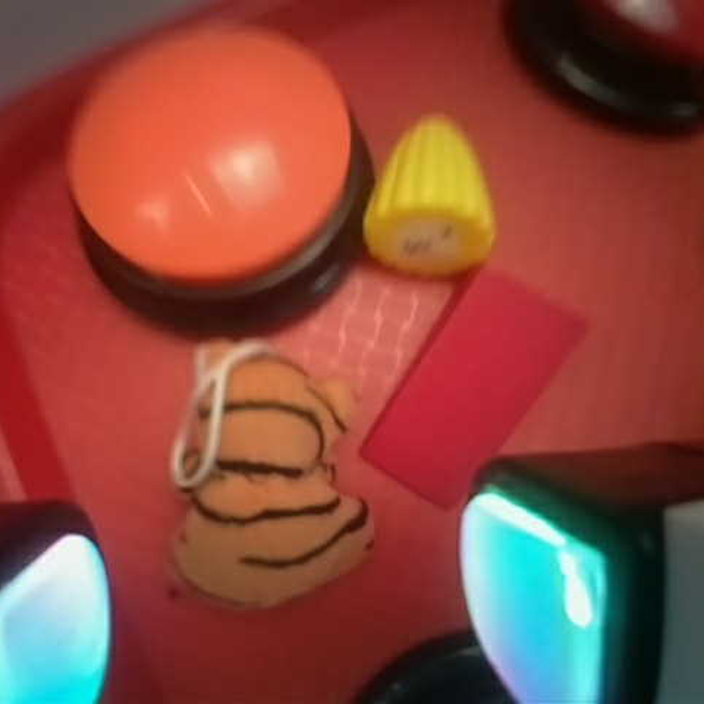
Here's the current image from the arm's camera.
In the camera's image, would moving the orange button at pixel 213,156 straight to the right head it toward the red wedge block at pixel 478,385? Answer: yes
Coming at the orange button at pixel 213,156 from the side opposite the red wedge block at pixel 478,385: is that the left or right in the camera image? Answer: left
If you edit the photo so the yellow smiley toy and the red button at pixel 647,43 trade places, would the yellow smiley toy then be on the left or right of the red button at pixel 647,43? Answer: right
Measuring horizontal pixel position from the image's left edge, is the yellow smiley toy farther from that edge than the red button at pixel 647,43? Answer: no
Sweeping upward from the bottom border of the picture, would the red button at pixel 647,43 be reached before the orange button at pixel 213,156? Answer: no
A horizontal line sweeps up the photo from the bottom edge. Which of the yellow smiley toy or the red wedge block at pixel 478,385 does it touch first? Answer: the red wedge block
